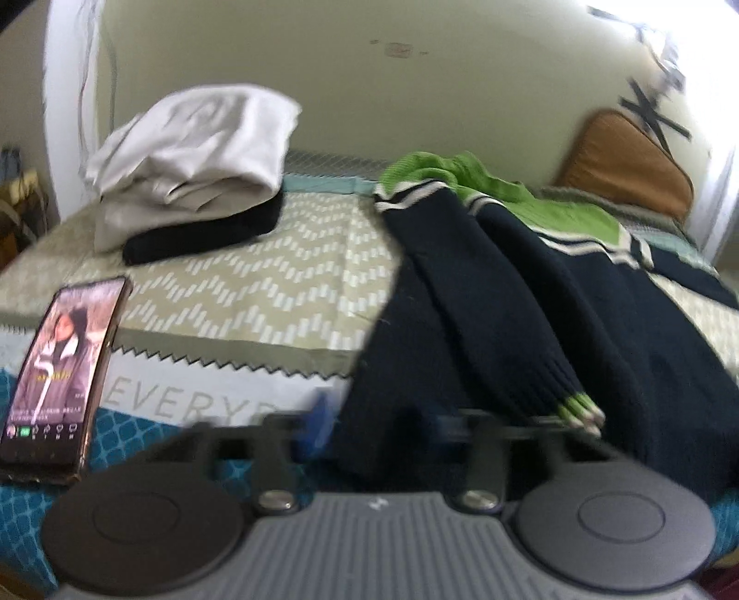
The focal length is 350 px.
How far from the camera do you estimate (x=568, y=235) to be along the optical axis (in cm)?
34.4

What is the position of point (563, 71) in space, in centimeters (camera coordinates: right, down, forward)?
(31.8, -42.8, 40.7)

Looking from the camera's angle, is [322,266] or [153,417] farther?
[322,266]

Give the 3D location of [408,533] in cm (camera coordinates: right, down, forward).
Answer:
(0.6, 3.7, 5.4)

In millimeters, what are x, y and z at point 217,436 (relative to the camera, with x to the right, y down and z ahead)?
(-43, 30, 84)

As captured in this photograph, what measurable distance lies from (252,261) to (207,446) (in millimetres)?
195

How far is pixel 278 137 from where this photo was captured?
10.43 inches

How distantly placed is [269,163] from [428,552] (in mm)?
277

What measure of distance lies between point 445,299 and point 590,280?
16.7 centimetres

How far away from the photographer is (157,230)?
239 mm

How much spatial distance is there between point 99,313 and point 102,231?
0.402ft

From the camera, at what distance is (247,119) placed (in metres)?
0.259

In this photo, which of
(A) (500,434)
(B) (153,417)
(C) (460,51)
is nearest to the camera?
(A) (500,434)

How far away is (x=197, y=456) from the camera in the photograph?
0.238ft

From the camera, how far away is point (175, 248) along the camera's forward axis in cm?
24.3

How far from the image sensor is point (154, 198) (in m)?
0.236

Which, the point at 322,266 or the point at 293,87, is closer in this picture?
the point at 322,266

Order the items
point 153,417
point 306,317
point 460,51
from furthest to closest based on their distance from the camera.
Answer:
1. point 460,51
2. point 306,317
3. point 153,417

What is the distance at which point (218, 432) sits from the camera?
8.6 cm

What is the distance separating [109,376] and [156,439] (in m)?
0.058

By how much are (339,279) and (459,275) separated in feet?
0.272

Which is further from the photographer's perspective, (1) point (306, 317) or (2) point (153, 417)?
(1) point (306, 317)

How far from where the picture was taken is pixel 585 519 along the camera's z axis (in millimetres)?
50
